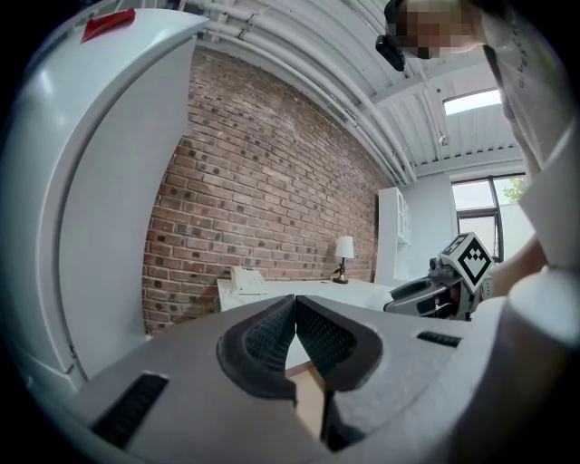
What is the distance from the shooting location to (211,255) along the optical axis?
2.109 feet

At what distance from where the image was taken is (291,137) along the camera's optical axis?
943 mm

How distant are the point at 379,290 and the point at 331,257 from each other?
18.14 inches

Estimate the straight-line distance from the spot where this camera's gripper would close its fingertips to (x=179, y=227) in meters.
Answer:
0.718

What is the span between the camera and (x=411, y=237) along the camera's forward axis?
202.0 cm

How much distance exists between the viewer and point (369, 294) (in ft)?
2.479

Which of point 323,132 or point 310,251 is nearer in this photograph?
point 310,251

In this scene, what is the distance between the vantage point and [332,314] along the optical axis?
6.8cm

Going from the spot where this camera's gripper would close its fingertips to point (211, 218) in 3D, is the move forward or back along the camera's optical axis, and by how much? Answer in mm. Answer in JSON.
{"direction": "forward", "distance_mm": 539}

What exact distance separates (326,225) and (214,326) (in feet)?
3.665

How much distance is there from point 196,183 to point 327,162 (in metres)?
1.067

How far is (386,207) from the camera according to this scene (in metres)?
1.533

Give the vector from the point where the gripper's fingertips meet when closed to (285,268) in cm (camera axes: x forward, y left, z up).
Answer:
(77.4, 5.4, -19.9)

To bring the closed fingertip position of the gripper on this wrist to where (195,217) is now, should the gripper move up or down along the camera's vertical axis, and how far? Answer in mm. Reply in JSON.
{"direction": "up", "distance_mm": 122}

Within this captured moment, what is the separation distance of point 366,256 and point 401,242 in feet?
2.561

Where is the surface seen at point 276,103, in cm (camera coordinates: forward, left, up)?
(87.4, 12.4, 103.4)

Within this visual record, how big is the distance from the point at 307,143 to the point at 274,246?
88.5 centimetres

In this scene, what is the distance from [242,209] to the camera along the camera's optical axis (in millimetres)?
742

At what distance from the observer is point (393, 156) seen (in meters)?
1.614

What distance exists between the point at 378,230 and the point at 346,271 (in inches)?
35.08

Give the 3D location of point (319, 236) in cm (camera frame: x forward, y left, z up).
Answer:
(106.7, -21.7, -4.3)

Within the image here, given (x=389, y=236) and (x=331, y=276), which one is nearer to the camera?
(x=331, y=276)

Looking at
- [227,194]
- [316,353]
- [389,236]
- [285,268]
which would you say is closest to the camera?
[316,353]

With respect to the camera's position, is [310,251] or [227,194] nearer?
[227,194]

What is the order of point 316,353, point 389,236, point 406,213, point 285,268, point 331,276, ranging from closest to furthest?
point 316,353 → point 285,268 → point 331,276 → point 389,236 → point 406,213

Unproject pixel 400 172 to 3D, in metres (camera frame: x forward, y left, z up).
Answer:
(1.897, -1.863, 1.003)

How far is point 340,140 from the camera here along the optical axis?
1314 mm
